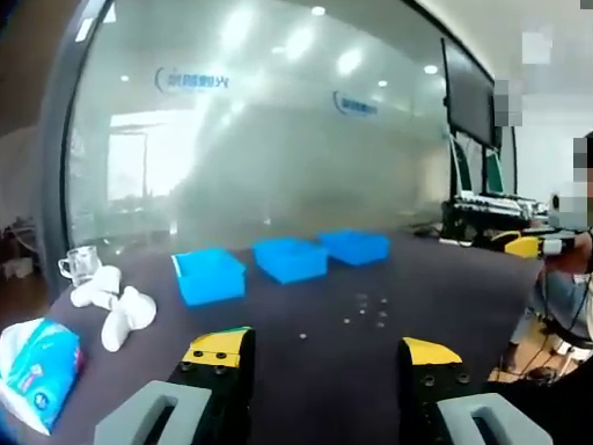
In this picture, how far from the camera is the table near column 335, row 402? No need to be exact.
It's roughly 7in from the lens.
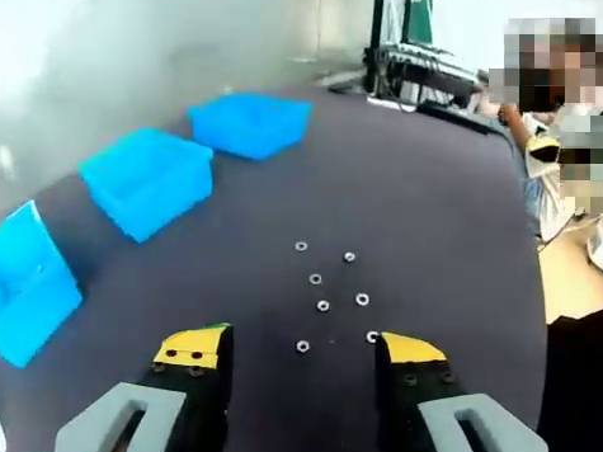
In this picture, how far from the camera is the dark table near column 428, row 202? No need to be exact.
It's roughly 12in from the lens.
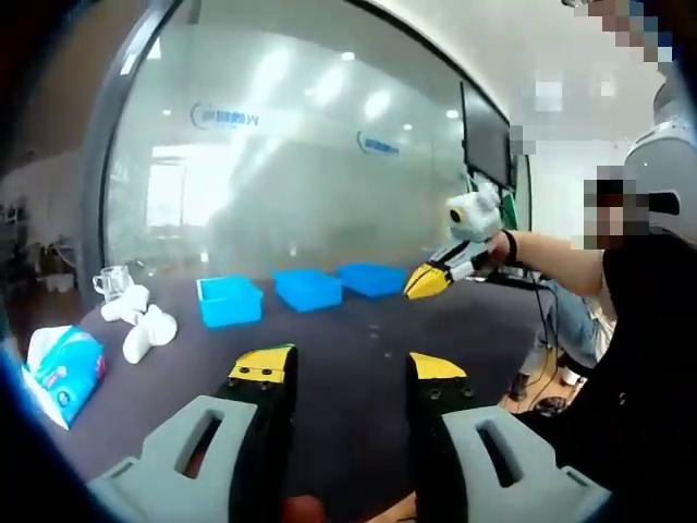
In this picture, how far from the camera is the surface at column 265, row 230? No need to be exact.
It's roughly 28in from the lens.
